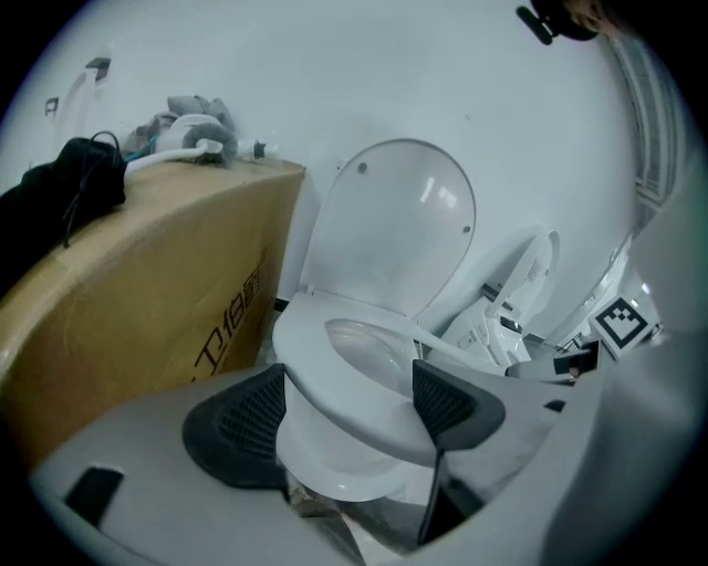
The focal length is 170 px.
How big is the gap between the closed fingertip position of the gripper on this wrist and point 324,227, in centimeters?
27.4

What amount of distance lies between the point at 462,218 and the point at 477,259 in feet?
1.530

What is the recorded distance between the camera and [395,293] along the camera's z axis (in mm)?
427

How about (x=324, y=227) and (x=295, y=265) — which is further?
(x=295, y=265)

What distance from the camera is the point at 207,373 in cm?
19.3

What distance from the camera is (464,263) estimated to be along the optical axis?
67.7 cm

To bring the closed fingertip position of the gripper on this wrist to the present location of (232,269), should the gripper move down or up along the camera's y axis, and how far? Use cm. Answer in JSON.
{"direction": "up", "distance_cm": 7.3}

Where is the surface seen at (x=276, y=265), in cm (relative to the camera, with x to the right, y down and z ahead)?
(-25.1, -5.3, 52.0)

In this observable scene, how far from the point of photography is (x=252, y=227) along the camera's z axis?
9.78 inches

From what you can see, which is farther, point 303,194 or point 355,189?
point 303,194

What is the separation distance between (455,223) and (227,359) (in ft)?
1.855

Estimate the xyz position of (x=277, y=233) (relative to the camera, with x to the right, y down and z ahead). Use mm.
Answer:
(-200, -129, 415)

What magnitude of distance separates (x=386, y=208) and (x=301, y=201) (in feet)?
1.074

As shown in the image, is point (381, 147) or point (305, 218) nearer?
point (381, 147)

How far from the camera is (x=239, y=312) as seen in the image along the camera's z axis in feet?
0.984

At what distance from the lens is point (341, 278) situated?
39.2 centimetres

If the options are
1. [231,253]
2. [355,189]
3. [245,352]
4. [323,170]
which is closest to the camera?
[231,253]

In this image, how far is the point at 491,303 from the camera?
67.9 cm

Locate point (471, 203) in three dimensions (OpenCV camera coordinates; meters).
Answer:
(0.270, -0.177, 0.311)

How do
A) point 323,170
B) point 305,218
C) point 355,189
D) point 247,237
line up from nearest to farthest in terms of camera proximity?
point 247,237 → point 355,189 → point 323,170 → point 305,218

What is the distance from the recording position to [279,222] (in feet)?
1.311

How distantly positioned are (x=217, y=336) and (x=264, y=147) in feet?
1.448

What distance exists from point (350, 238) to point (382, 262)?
9.4 centimetres

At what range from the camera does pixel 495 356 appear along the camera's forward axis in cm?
53.7

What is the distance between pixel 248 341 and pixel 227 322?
193 millimetres

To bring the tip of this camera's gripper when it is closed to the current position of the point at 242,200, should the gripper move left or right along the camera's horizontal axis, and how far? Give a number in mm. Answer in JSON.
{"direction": "left", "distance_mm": 149}

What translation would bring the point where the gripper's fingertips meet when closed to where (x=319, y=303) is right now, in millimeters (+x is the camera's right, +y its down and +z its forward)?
(-85, -3, 273)
